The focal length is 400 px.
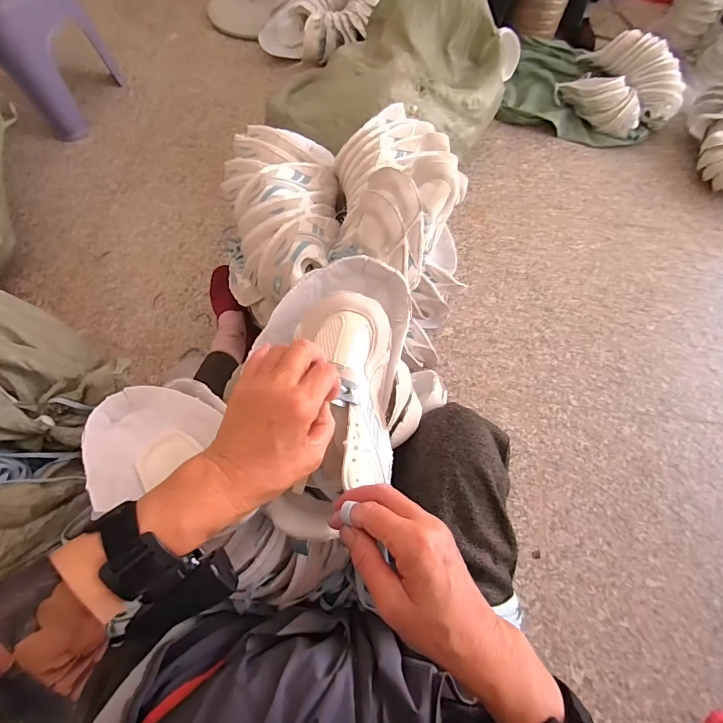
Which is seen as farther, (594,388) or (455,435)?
(594,388)

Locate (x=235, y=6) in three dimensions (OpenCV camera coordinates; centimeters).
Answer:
(-44.3, -124.5, 140.5)

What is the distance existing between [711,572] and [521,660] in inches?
32.34

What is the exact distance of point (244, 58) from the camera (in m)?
1.343

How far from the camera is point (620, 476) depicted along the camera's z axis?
86.2cm

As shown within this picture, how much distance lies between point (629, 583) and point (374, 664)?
0.698 meters

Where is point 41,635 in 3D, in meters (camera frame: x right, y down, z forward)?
(-0.177, 0.151, 0.221)

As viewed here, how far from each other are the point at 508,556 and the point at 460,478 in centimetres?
9.2

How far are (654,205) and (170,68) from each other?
1.579 metres

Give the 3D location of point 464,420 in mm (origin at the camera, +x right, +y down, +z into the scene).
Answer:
(110, 63, 424)

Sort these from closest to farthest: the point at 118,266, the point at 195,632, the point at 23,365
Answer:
the point at 195,632 → the point at 23,365 → the point at 118,266

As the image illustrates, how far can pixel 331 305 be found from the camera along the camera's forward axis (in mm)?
393

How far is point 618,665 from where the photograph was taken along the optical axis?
0.725 meters

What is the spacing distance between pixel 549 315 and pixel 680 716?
0.812 meters

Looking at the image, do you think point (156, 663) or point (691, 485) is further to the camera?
point (691, 485)

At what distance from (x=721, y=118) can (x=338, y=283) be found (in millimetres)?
1525

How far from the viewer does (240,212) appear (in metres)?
0.691

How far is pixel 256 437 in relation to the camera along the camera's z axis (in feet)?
0.922

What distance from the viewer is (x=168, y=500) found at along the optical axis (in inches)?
10.57

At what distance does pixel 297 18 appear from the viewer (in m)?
1.305

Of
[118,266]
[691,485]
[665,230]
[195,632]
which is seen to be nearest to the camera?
[195,632]

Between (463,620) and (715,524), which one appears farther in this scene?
(715,524)

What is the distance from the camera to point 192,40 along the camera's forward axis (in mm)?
1353
